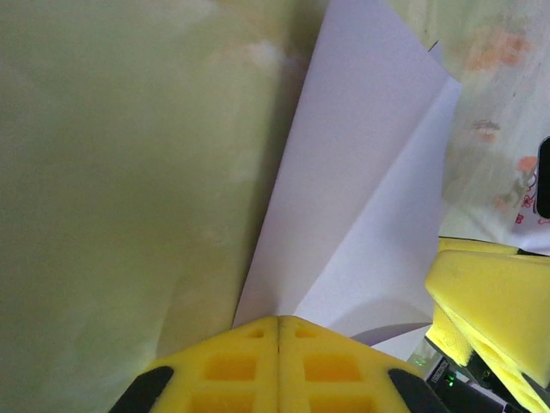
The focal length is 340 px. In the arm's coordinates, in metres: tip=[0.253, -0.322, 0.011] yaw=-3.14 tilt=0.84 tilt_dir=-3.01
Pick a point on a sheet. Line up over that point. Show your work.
Sheet: at (369, 198)
Going straight down, the gripper lands at: (278, 311)
Gap right in the image ≈ 0.038 m
Gap up in the image ≈ 0.025 m
Image right, in the arm's axes = (cos(yaw), sin(yaw)) = (cos(-3.14), sin(-3.14)) = (-1.000, -0.002)
Image up, in the arm's axes = (-sin(yaw), cos(yaw)) = (0.002, -1.000)
Move = gap right × image right + gap up × image up = 0.038 × (-1.000, -0.002) + 0.025 × (0.002, -1.000) = (-0.038, -0.025) m
New position = tip + move = (0.253, -0.322) + (-0.038, -0.025) = (0.215, -0.347) m
Length of the move = √((-0.038)² + (-0.025)²) = 0.045 m
Lined up to begin with (within 0.02 m)? 0.045 ≥ 0.02, so no
